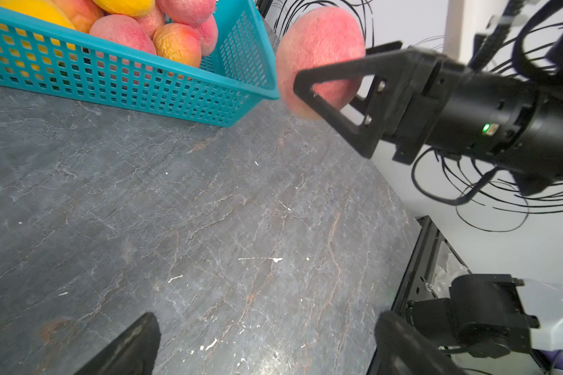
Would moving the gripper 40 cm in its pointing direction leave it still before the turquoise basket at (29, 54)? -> No
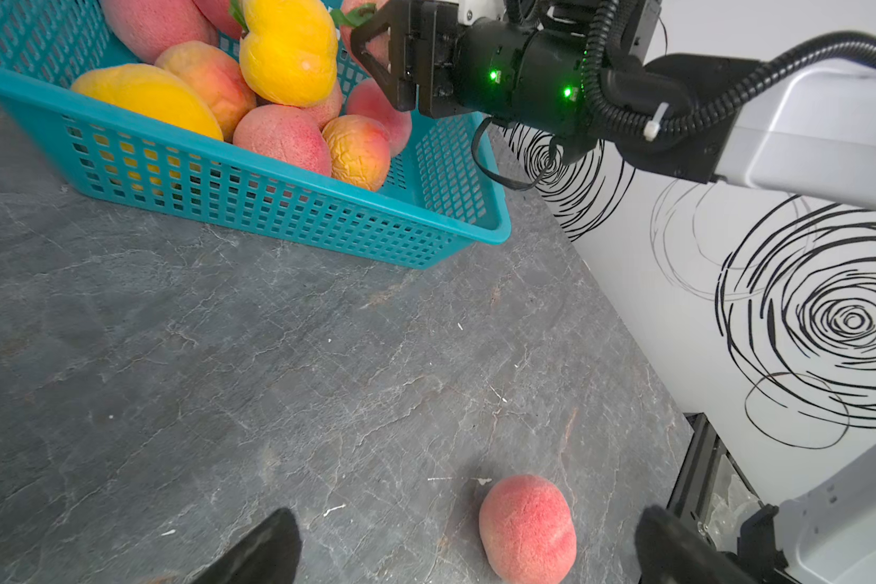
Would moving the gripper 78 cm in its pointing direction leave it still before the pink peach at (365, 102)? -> No
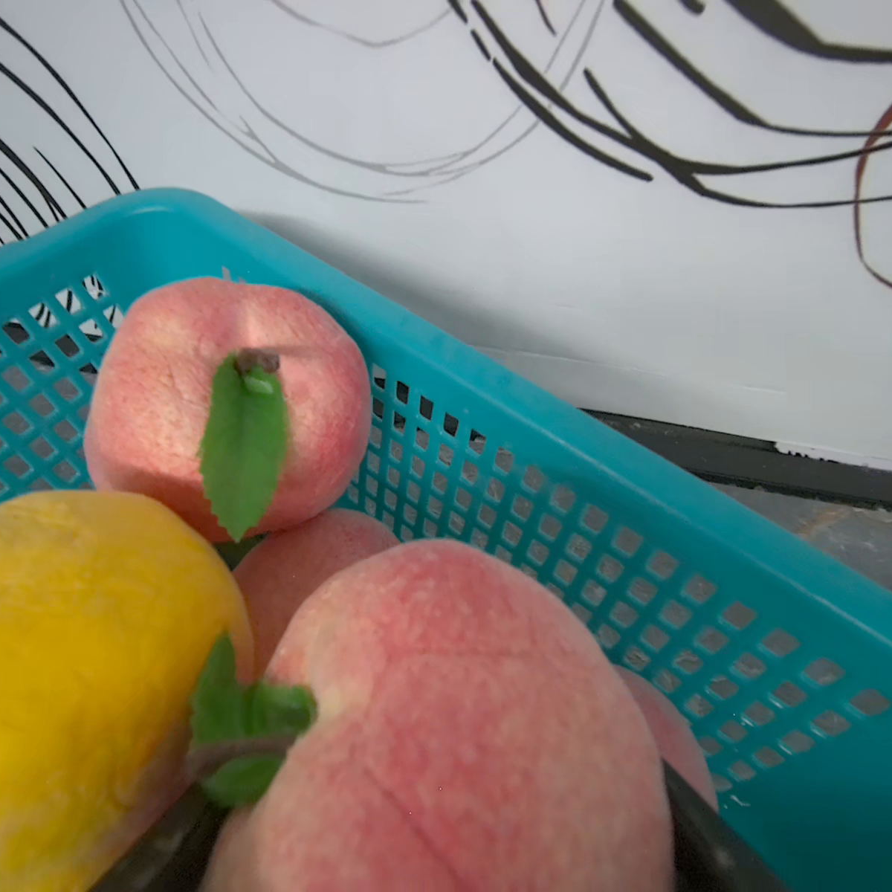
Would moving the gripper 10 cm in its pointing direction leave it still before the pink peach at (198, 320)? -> No
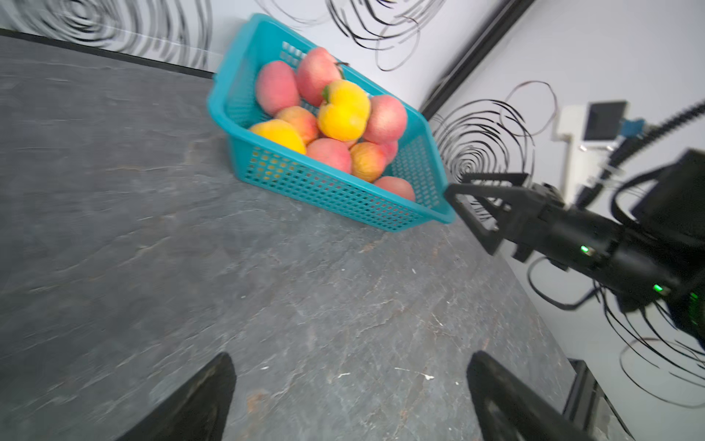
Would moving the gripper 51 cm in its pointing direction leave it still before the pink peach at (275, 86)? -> No
